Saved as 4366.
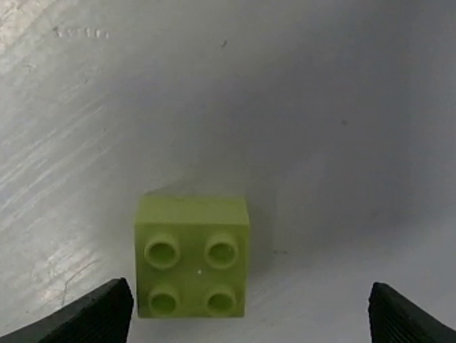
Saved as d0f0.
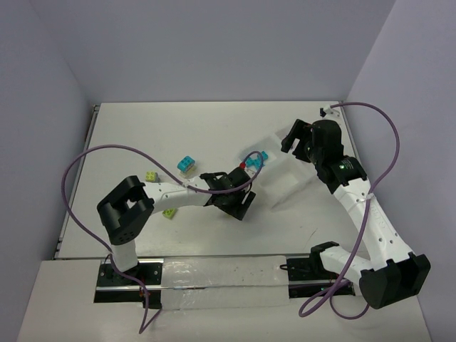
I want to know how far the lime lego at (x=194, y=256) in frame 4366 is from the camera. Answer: The depth is 0.144 m.
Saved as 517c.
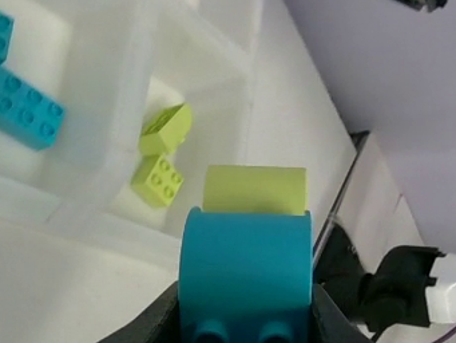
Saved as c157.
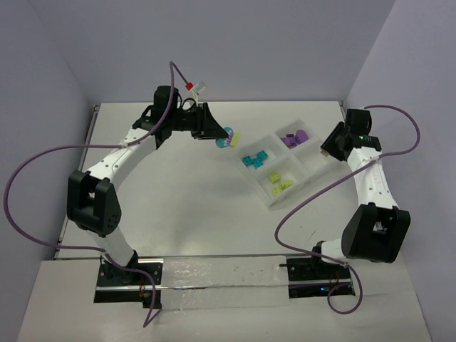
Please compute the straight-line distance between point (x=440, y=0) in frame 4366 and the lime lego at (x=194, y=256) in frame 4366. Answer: Roughly 0.095 m in a straight line.
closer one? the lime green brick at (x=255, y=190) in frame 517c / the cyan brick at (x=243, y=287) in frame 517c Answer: the cyan brick
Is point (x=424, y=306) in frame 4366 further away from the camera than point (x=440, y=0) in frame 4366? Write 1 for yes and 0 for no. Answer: 1
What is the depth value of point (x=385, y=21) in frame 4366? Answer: It's about 0.142 m away.
